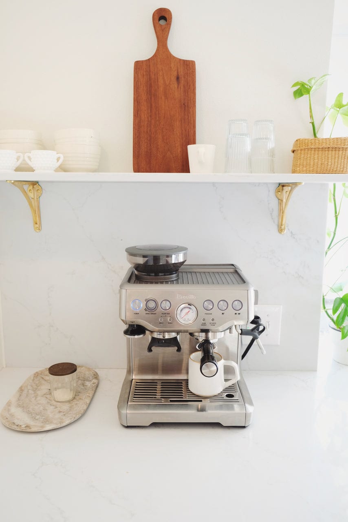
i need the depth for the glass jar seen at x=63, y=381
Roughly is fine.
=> 141 cm or so.
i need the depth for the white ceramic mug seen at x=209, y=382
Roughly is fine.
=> 135 cm or so.
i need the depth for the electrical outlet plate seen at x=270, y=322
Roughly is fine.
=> 159 cm or so.
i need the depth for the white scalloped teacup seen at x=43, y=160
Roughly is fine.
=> 135 cm or so.
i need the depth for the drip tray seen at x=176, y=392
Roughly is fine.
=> 138 cm or so.
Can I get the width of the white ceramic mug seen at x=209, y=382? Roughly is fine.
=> It measures about 12 cm.
